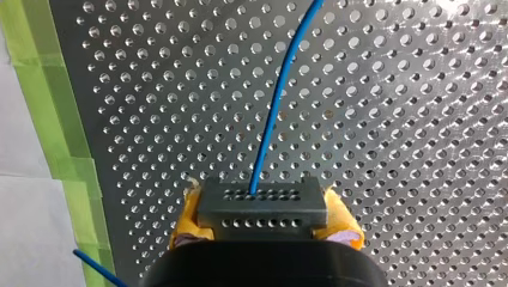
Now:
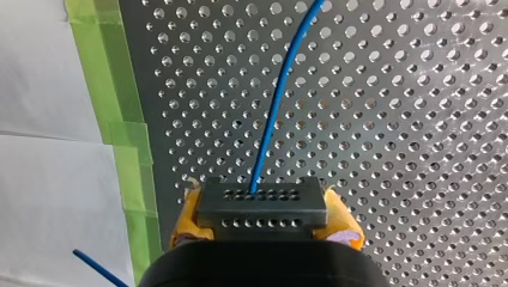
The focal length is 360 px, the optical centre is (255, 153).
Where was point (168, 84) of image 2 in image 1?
[112, 120]
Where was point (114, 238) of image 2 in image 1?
[68, 271]
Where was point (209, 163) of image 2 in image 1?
[157, 195]
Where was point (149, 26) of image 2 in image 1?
[90, 67]
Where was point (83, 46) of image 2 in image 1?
[27, 86]
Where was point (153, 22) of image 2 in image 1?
[95, 63]
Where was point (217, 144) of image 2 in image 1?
[164, 176]
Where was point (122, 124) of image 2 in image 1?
[70, 160]
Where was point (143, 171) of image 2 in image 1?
[93, 204]
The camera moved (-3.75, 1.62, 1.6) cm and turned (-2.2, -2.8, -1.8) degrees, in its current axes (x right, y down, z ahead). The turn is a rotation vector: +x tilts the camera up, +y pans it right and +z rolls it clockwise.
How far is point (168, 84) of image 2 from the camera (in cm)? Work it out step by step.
Match in image 1: (112, 120)
Lens distortion: small
Without the rotation = (112, 120) rotated by (2.2, 2.8, 1.8) degrees = (133, 103)
Parallax in x = 133 - 168 = -35 px
Pixels from centre = 133 - 255 = -122 px
Depth = (focal length * move right - pixels from centre * move ahead) / parallax = (360 * (-3.75) - (-122) * 1.6) / (-35) = (-1350 - (-195.2)) / (-35) = -1154.8 / (-35) = 33.0 cm
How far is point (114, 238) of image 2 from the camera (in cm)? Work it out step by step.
Match in image 1: (68, 271)
Lens distortion: small
Without the rotation = (68, 271) rotated by (2.2, 2.8, 1.8) degrees = (89, 248)
Parallax in x = 89 - 114 = -25 px
Pixels from centre = 89 - 255 = -166 px
Depth = (focal length * move right - pixels from centre * move ahead) / parallax = (360 * (-3.75) - (-166) * 1.6) / (-25) = (-1350 - (-265.6)) / (-25) = -1084.4 / (-25) = 43.4 cm
